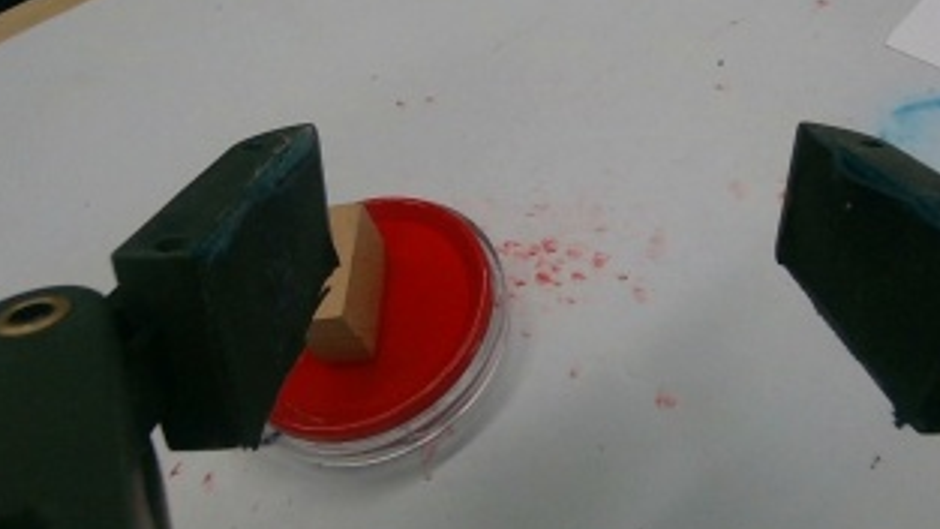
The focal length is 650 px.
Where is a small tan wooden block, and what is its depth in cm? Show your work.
Location: (346, 317)
Endpoints: (337, 363), (365, 212)
Apparent span = √((365 − 337)² + (363 − 212)²) = 154 px
Actual span ≈ 3.9 cm
Distance from the camera = focal length × actual span / apparent span = 650 × 3.9 / 154 = 16.5 cm
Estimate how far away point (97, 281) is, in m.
0.227
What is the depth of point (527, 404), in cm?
17.0
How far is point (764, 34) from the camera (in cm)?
24.3
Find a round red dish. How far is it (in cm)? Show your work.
Location: (352, 401)
Endpoints: (348, 439), (452, 213)
Apparent span = √((452 − 348)² + (439 − 213)²) = 249 px
Actual span ≈ 6.9 cm
Distance from the camera = focal length × actual span / apparent span = 650 × 6.9 / 249 = 18.0 cm
